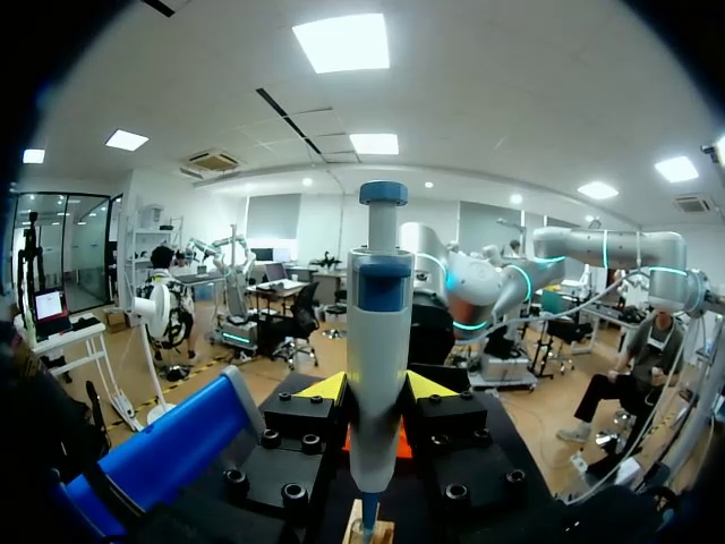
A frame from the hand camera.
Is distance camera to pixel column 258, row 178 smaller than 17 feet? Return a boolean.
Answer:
true
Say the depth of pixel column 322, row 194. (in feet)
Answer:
16.6
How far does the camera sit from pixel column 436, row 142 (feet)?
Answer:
8.4
